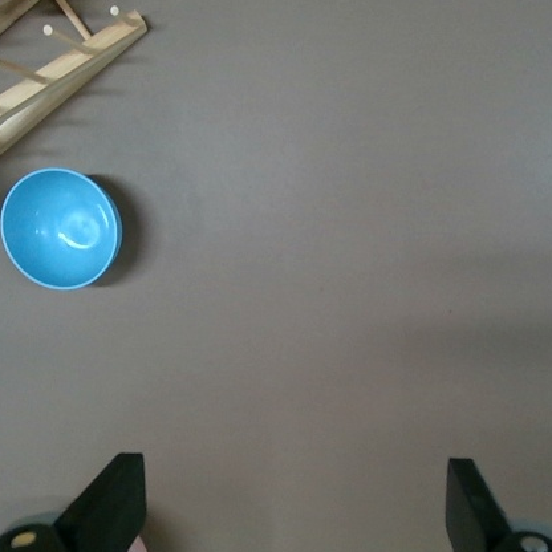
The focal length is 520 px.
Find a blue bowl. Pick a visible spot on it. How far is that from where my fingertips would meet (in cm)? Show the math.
Where the fingertips would meet: at (297, 484), depth ≈ 16.4 cm
Blue bowl: at (61, 223), depth ≈ 61.2 cm
Ahead = object depth - fingertip depth = 61.2 - 16.4 = 44.8 cm
Right of the fingertips ≈ -31.0 cm
Down from the fingertips ≈ -14.2 cm
Straight-line distance = √(ahead² + right² + down²) = √(44.8² + (-31.0)² + (-14.2)²) = 56.3 cm
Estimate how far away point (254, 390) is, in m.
0.646
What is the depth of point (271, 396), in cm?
64.6
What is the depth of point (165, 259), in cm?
62.6
